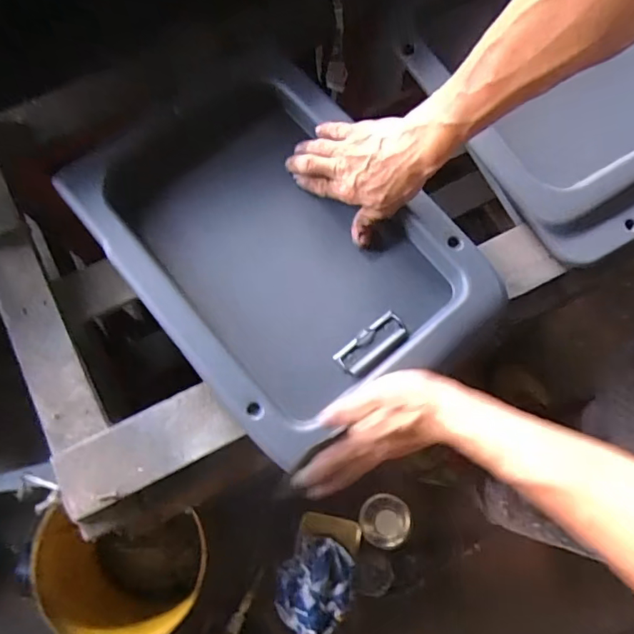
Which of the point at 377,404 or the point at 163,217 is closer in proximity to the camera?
the point at 377,404

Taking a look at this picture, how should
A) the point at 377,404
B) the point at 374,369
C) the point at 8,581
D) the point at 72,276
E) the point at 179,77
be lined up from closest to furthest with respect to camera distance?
1. the point at 377,404
2. the point at 374,369
3. the point at 179,77
4. the point at 72,276
5. the point at 8,581

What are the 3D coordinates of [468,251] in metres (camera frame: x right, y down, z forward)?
(0.150, -0.065, 0.509)

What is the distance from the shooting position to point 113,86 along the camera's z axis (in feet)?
2.170

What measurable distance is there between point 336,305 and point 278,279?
0.067 meters

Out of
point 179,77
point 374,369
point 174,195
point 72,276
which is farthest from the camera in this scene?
point 72,276

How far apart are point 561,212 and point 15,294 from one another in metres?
0.567

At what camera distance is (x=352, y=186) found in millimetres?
494

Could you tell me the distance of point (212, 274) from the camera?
0.532 metres

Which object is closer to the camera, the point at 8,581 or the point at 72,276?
the point at 72,276

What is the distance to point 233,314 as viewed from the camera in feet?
1.714

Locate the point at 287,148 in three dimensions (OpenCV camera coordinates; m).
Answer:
(-0.033, -0.185, 0.563)

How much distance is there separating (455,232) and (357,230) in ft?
0.325

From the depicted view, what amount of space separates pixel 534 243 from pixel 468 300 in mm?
109

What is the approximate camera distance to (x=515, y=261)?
53.6 cm

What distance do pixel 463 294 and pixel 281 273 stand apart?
18.7 centimetres

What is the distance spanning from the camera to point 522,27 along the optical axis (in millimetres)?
330

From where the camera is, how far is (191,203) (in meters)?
0.543

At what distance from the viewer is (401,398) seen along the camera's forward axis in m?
0.391

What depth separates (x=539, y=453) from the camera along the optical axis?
1.118ft

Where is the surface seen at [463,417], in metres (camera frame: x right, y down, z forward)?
(0.105, 0.072, 0.369)

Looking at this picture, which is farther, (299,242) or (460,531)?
(460,531)

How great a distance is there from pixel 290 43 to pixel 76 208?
1.274 ft
